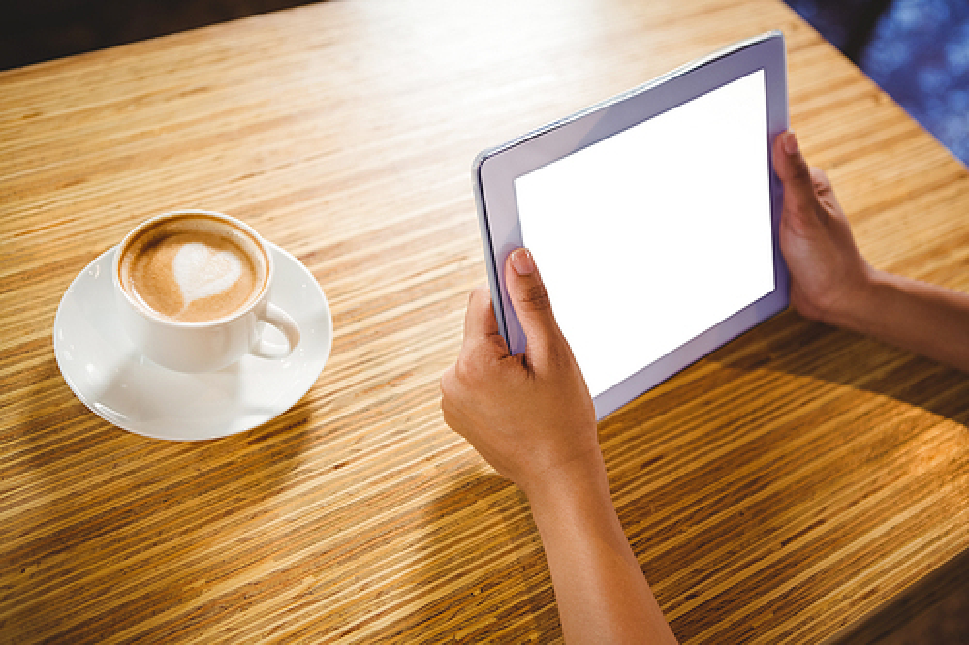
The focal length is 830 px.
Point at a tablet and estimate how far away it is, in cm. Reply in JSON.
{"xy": [648, 217], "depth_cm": 46.0}
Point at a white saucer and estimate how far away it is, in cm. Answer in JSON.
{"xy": [179, 392], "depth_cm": 48.9}
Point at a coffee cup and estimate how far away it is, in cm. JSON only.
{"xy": [198, 293], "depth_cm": 48.4}
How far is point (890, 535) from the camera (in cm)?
51.1
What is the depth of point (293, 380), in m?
0.504
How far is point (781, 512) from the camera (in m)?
0.518
